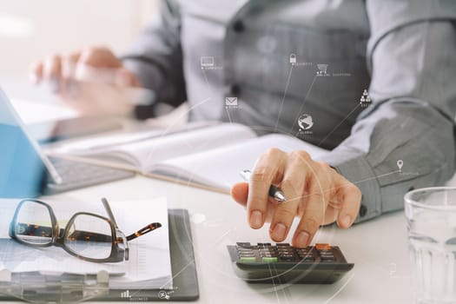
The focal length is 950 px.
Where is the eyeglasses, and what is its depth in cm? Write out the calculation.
Position in the image: (76, 233)
Opposite edges: (11, 221), (161, 226)
Size in pixels = sqrt((161 - 11)**2 + (226 - 221)**2) = 150 px
Real size ~ 16.3 cm
Distance = focal length * real size / size in pixels = 950 * 16.3 / 150 = 103.2 cm
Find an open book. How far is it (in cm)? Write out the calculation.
Position in the image: (192, 155)
Opposite edges: (51, 152), (322, 149)
Size in pixels = sqrt((322 - 51)**2 + (152 - 149)**2) = 271 px
Real size ~ 33.4 cm
Distance = focal length * real size / size in pixels = 950 * 33.4 / 271 = 117.1 cm
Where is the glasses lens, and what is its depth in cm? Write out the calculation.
Position in the image: (89, 237)
Opposite edges: (69, 227), (111, 248)
Size in pixels = sqrt((111 - 69)**2 + (248 - 227)**2) = 47 px
Real size ~ 5.2 cm
Distance = focal length * real size / size in pixels = 950 * 5.2 / 47 = 105.1 cm
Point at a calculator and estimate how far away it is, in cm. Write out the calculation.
Position in the image: (288, 263)
Opposite edges: (231, 261), (353, 266)
Size in pixels = sqrt((353 - 231)**2 + (266 - 261)**2) = 122 px
Real size ~ 12.7 cm
Distance = focal length * real size / size in pixels = 950 * 12.7 / 122 = 98.9 cm
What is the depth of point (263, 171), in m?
1.02
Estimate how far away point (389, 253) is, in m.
1.07
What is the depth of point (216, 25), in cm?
151.4
